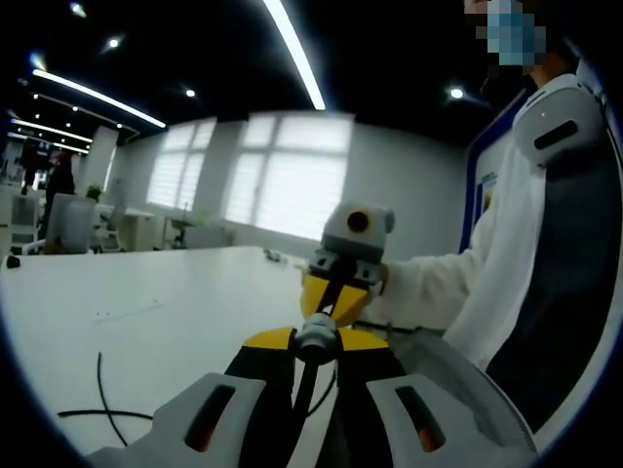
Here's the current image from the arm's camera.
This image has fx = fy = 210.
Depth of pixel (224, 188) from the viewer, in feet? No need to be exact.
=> Approx. 9 feet
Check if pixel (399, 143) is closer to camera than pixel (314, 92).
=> No
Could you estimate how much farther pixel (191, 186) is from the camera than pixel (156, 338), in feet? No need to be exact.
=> Approx. 8 feet
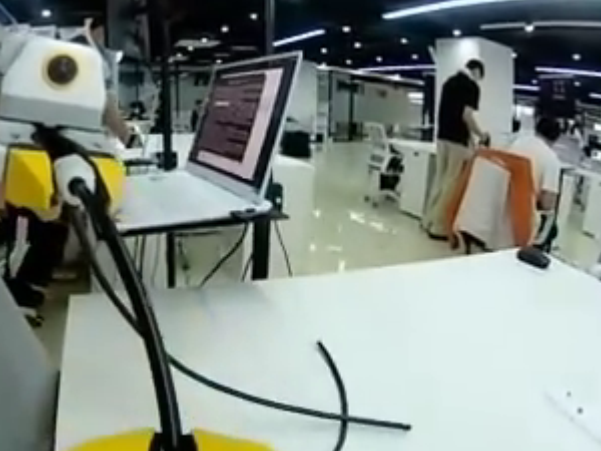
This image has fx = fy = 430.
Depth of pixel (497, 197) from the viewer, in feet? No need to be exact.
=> Approx. 8 feet
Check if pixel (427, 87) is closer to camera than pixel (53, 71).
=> No
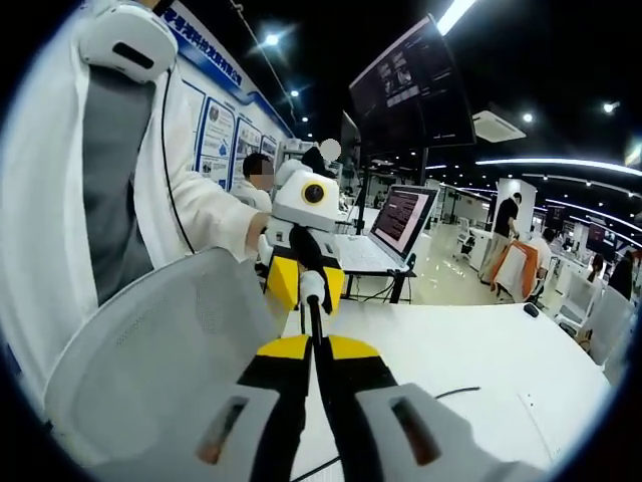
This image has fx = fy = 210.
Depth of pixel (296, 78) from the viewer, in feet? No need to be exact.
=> Approx. 8 feet
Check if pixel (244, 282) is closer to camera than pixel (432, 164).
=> Yes
